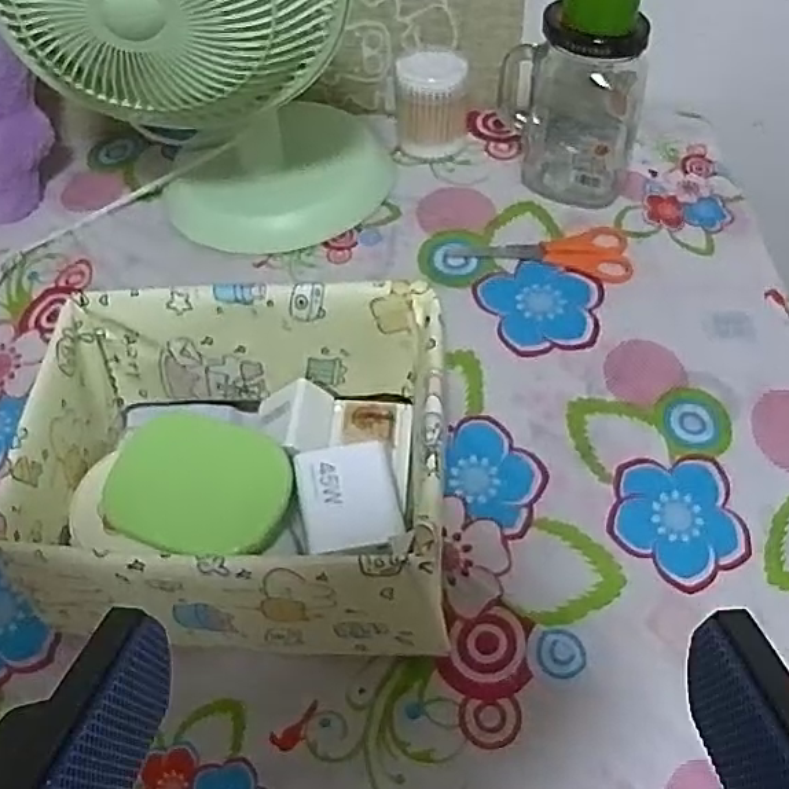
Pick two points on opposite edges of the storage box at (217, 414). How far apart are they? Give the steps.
Real span: about 17.5 cm
Opposite edges: (217, 287), (217, 645)
Apparent span = 645 - 287 = 358 px
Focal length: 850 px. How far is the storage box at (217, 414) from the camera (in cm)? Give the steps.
Depth = focal length * real span / apparent span = 850 * 17.5 / 358 = 41.6 cm
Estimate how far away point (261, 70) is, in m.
0.431
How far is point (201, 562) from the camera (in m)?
0.321
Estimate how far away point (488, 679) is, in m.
0.390
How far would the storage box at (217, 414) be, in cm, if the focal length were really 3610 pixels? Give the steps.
Depth = focal length * real span / apparent span = 3610 * 17.5 / 358 = 176.5 cm
